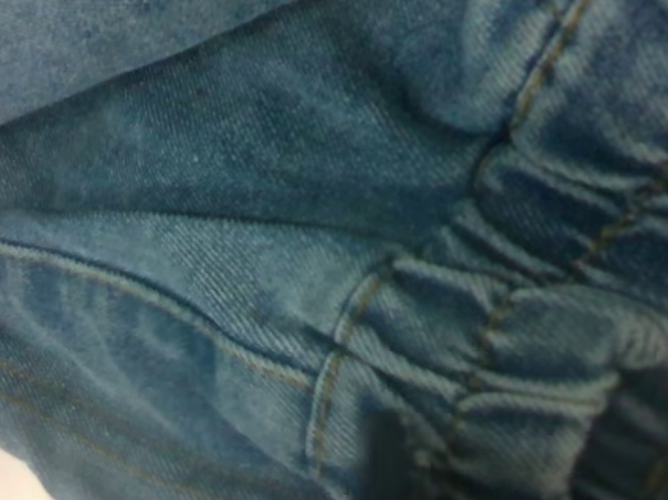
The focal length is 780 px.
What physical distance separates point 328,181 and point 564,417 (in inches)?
2.29

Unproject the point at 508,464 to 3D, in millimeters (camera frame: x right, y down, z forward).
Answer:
(27, 33, 122)

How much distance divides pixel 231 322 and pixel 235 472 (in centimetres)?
3.4

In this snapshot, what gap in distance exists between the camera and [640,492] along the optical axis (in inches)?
4.98

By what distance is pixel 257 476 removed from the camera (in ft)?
0.516

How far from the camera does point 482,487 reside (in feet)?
0.326

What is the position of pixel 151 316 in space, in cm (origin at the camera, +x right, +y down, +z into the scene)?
(-3.7, 1.4, 15.9)

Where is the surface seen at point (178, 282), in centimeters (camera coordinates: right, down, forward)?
(-3.1, 0.7, 15.6)

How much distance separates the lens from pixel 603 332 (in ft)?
0.398

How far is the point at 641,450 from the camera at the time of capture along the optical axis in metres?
0.126

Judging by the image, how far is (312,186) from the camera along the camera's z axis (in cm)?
14.8

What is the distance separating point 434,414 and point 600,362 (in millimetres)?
27

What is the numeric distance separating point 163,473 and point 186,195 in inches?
2.34

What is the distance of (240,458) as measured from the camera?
158mm

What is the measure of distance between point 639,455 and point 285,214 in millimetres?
74

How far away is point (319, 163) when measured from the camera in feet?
0.480

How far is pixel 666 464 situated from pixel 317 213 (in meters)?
0.071

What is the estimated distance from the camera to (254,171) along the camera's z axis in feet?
0.499
